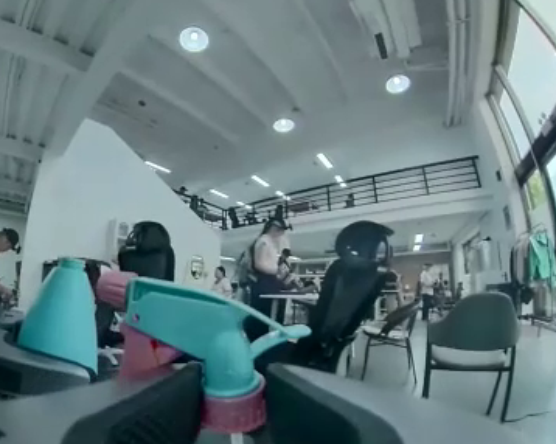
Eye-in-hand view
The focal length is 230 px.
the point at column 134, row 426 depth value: 48 millimeters
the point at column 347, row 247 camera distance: 916 millimeters
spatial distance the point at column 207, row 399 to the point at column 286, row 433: 39 millimeters
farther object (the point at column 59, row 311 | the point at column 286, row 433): the point at column 59, row 311
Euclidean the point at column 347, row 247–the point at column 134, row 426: 924 millimeters
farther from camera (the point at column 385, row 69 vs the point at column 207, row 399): the point at column 385, row 69
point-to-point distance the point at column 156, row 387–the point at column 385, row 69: 5341 millimeters
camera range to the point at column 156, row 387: 64 millimeters
